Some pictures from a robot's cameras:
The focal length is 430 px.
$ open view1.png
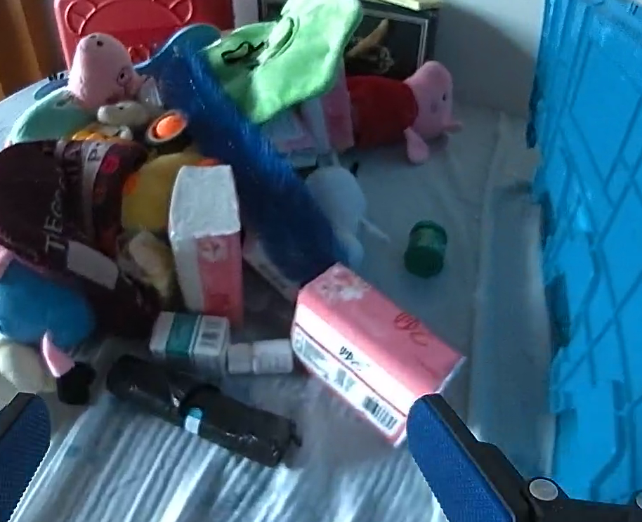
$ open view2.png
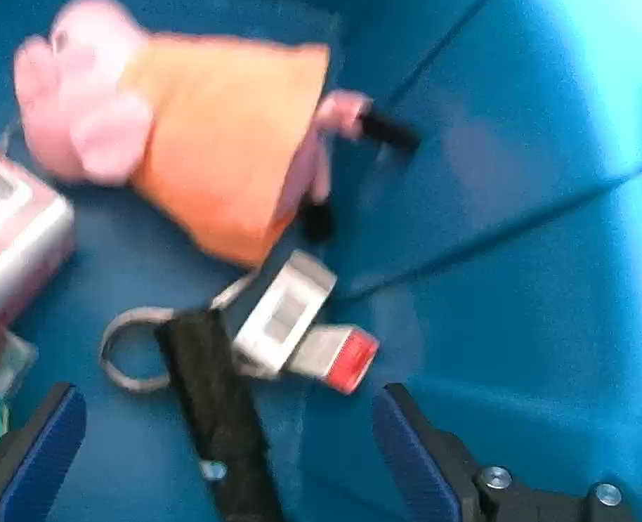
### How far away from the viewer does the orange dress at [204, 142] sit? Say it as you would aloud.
Nineteen centimetres

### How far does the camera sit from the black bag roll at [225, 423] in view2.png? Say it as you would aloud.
Nineteen centimetres

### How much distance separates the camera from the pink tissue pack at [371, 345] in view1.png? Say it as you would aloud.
Twenty-seven centimetres

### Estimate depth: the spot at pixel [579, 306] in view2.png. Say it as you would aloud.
Eleven centimetres

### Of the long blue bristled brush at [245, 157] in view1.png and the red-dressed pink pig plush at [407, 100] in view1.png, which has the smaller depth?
The long blue bristled brush

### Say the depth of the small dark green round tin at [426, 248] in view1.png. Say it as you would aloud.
Forty-one centimetres

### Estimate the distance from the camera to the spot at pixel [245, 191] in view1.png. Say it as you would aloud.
Thirty-seven centimetres

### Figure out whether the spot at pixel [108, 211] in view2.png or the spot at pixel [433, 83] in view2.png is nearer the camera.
The spot at pixel [433, 83] in view2.png

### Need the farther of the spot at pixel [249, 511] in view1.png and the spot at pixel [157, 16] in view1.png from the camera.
The spot at pixel [157, 16] in view1.png

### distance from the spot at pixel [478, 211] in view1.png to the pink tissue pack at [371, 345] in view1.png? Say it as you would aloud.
Thirty-one centimetres

